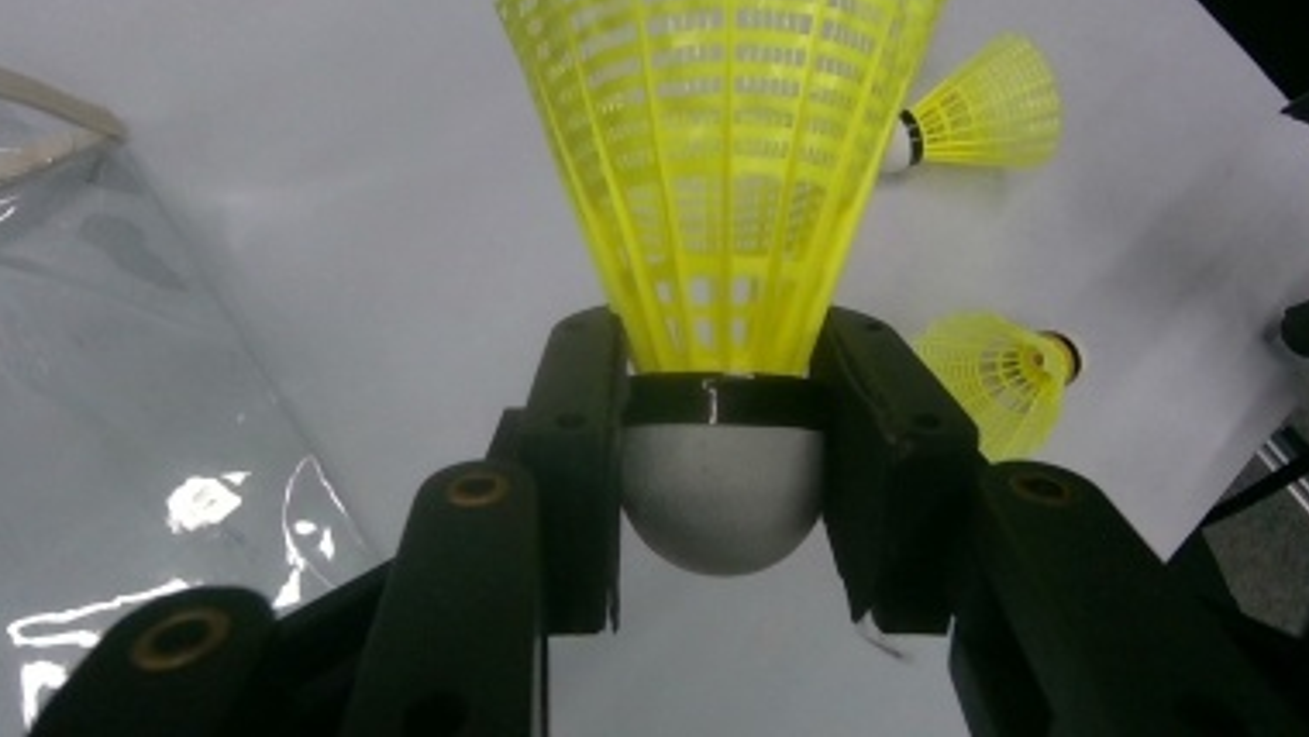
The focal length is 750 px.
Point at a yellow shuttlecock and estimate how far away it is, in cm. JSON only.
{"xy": [1007, 366], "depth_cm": 33.4}
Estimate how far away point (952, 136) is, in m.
0.34
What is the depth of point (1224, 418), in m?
0.37
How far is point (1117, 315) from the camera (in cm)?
37.1
